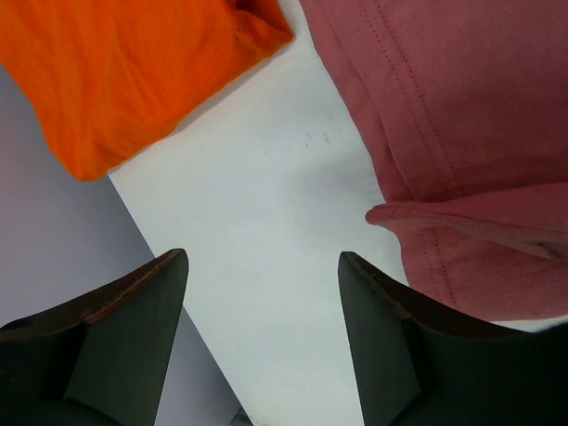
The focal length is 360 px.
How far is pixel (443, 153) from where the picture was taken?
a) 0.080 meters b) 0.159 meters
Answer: b
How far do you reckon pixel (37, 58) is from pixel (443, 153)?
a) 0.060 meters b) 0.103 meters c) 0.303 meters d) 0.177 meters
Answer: c
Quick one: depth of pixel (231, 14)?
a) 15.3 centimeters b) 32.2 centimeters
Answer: a
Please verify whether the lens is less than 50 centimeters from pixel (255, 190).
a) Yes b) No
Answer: a
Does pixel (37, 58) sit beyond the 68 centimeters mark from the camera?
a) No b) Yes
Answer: a
